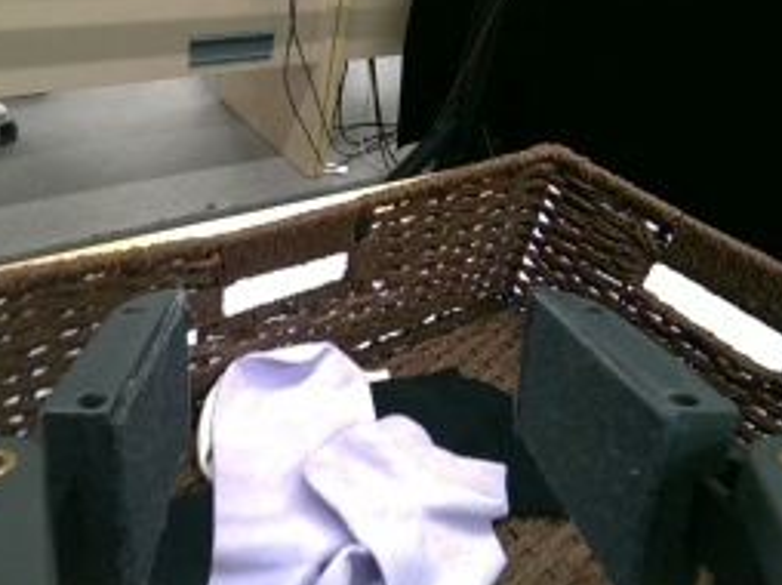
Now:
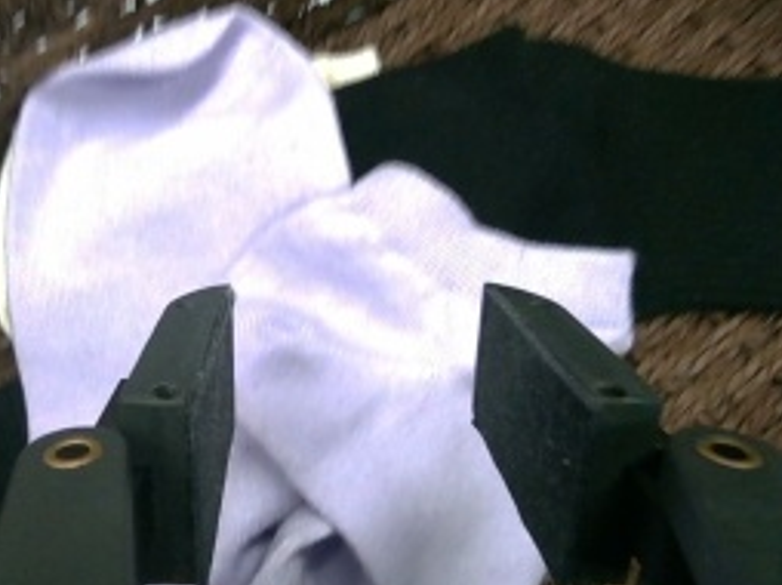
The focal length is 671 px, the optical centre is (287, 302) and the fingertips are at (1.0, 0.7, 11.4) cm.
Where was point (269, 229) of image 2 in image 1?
[337, 435]
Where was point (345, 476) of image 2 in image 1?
[373, 532]
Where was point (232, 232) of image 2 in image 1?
[319, 435]
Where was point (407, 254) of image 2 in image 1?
[402, 450]
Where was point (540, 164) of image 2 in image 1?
[466, 426]
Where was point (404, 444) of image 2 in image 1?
[399, 527]
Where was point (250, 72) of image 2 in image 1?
[330, 370]
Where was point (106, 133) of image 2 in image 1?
[260, 386]
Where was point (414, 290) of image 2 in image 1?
[405, 466]
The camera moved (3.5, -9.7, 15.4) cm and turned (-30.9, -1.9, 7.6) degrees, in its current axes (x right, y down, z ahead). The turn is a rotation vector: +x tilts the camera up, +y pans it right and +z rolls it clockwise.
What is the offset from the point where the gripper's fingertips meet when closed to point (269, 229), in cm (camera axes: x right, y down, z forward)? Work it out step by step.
Match in image 1: (337, 435)
Lens distortion: small
Corrected for the turn = (337, 435) rotated by (30.9, 1.9, -7.6) degrees = (355, 53)
Disparity in y = 53 − 229 = -176 px
Pixels from centre = 53 − 302 = -249 px
Depth = (focal length × move down − pixels from centre × move ahead) / disparity = (671 × (-9.7) − (-249) × 15.4) / (-176) = (-6508.7 − (-3834.6)) / (-176) = -2674.1 / (-176) = 15.2 cm
Right of the camera = (x − centre x) × depth / focal length = (269 − 287) × 15.2 / 671 = -0.4 cm
Down from the camera = (y − centre y) × depth / focal length = (229 − 302) × 15.2 / 671 = -1.7 cm
Offset = (right, down, depth) − fingertips = (-0.4, -1.7, 15.2) − (1.0, 0.7, 11.4) = (-1.4, -2.4, 3.8) cm
Between the fingers? no
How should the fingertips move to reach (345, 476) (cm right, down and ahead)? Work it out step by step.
Match in image 1: (373, 532)
Lens distortion: small
Corrected for the turn = (373, 532) rotated by (30.9, 1.9, -7.6) degrees = (398, 146)
Disparity in y = 146 − 476 = -330 px
Pixels from centre = 146 − 302 = -156 px
Depth = (focal length × move down − pixels from centre × move ahead) / disparity = (671 × (-9.7) − (-156) × 15.4) / (-330) = (-6508.7 − (-2402.4)) / (-330) = -4106.3 / (-330) = 12.4 cm
Right of the camera = (x − centre x) × depth / focal length = (345 − 287) × 12.4 / 671 = 1.1 cm
Down from the camera = (y − centre y) × depth / focal length = (476 − 302) × 12.4 / 671 = 3.2 cm
Offset = (right, down, depth) − fingertips = (1.1, 3.2, 12.4) − (1.0, 0.7, 11.4) = (0.1, 2.5, 1.0) cm
Between the fingers? no
